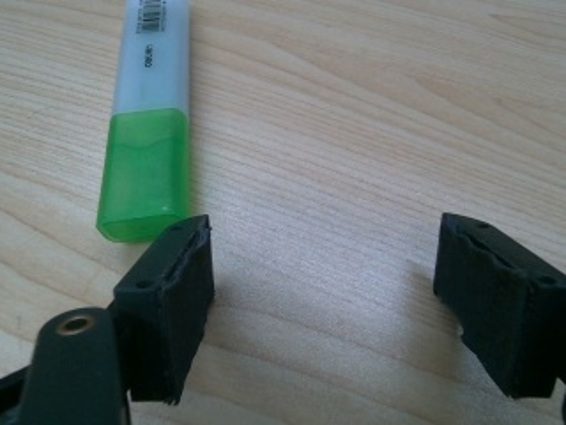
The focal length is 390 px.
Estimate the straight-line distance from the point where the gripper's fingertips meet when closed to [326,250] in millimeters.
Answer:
5

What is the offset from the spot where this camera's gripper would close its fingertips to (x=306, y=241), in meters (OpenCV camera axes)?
(-0.004, 0.002, 0.004)

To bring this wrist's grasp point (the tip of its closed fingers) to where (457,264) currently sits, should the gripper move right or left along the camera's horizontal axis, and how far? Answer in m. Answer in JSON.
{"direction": "right", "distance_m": 0.026}

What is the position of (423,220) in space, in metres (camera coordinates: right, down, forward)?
(0.044, 0.002, 0.119)

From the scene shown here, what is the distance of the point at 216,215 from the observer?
12.1 cm

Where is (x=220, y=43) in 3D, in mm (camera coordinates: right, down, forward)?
(-27, -72, 164)

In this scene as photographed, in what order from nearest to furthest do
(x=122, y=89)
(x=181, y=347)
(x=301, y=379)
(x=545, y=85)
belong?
1. (x=181, y=347)
2. (x=301, y=379)
3. (x=122, y=89)
4. (x=545, y=85)

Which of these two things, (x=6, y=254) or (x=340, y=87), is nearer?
(x=6, y=254)

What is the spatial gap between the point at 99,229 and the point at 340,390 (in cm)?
7.5

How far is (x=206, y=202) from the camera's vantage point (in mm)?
123

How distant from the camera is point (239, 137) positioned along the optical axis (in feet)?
0.45

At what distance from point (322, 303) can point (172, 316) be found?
50mm

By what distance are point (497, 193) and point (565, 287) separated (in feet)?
0.23

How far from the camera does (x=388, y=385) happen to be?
9.5cm

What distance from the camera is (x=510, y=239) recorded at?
7.7 cm

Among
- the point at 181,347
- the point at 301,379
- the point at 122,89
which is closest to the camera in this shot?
the point at 181,347

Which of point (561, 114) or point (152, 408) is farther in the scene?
point (561, 114)

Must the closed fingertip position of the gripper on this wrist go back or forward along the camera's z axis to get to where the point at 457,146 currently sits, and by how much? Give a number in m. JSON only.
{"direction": "forward", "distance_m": 0.022}

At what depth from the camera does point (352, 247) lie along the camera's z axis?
0.12 metres

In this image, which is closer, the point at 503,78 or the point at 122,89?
the point at 122,89

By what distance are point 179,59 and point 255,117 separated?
0.03 metres

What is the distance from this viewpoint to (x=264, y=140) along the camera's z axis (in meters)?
0.14

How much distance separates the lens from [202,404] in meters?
0.09

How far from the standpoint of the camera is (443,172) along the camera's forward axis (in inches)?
5.04

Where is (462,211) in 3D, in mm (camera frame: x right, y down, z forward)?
(57, 0, 120)

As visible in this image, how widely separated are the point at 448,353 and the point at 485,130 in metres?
0.08
